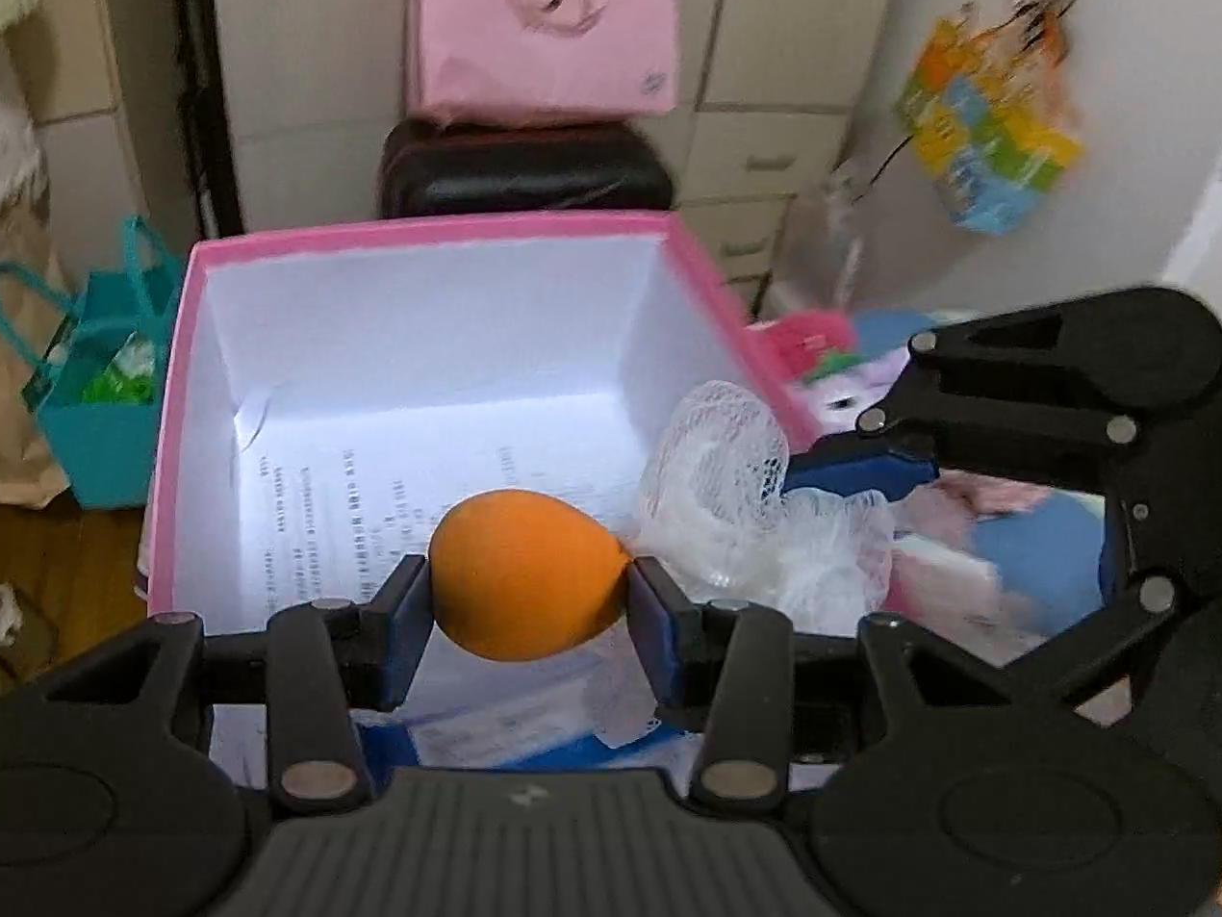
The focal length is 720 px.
(1) Compared to the teal bag at column 101, row 442, which way vertically is the pink bag at column 540, row 16 in the image, down or up?
Solution: Up
(2) Is the orange ball at column 523, row 573 too wide for the jaws at an opening of 0.9 inches? Reply YES or NO.
Solution: YES
(3) Which way sideways should the teal bag at column 101, row 442 move so that it sits halfway across the photo horizontally?
Solution: Right
(4) in terms of distance from the camera, is the orange ball at column 523, row 573 farther or closer than the teal bag at column 101, row 442?
Solution: Closer
